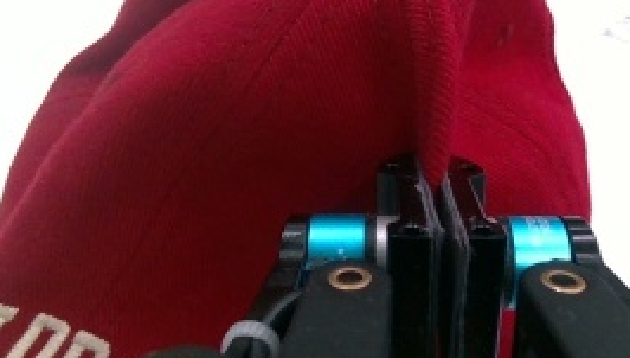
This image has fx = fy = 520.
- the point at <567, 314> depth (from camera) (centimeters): 6.2
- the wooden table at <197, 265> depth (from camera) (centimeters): Not found
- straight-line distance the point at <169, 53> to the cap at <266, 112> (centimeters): 2.3
